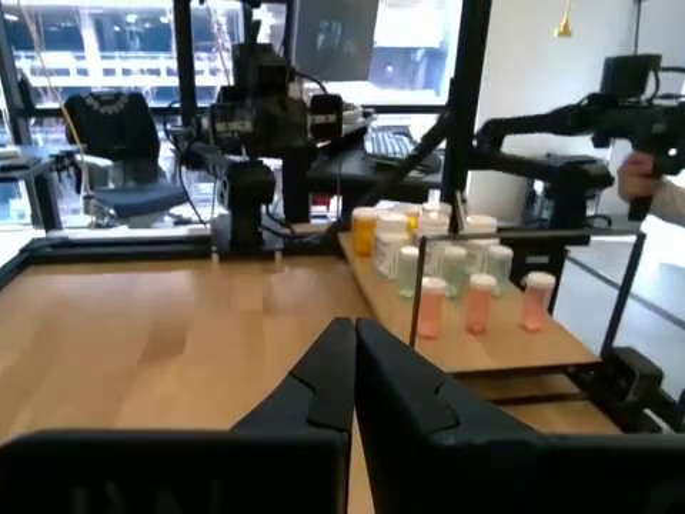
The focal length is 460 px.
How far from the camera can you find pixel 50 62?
112.06 inches

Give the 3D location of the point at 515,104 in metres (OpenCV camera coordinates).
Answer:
(1.135, -1.002, 3.124)

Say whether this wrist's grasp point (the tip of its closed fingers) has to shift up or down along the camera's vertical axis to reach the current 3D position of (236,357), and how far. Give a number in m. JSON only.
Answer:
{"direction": "down", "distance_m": 0.095}

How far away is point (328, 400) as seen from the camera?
0.218 ft

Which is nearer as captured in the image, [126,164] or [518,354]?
[518,354]

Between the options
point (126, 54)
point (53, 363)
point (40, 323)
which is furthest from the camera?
point (126, 54)

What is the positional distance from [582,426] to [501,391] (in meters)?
0.076

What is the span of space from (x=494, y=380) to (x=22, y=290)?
65.0 cm

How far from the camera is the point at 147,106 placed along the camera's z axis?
272.9 centimetres

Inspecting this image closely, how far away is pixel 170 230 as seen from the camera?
0.866m

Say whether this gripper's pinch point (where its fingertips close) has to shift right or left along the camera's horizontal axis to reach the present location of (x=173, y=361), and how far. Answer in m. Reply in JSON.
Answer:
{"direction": "left", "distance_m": 0.194}

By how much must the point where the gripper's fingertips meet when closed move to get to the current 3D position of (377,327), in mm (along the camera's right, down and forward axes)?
(5, -5, -9)

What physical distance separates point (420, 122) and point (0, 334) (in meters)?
3.198

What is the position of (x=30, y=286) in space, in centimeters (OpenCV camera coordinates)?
(-47.0, 4.4, 66.0)

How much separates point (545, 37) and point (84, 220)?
302.5cm

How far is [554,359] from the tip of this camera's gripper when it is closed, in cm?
41.5

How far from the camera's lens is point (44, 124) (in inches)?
115.50

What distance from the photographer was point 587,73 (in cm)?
311.1

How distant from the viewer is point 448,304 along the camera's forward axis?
0.561 meters

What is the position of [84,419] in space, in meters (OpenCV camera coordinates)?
(-0.244, 0.153, 0.417)

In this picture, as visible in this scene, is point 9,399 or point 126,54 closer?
point 9,399

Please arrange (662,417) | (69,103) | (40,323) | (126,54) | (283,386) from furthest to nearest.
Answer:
(126,54) > (69,103) > (40,323) > (662,417) > (283,386)

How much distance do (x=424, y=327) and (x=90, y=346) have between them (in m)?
0.386

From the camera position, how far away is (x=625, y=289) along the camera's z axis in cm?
44.0

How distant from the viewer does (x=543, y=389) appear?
490 millimetres

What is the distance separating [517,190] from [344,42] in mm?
2613

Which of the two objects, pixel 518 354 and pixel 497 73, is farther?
pixel 497 73
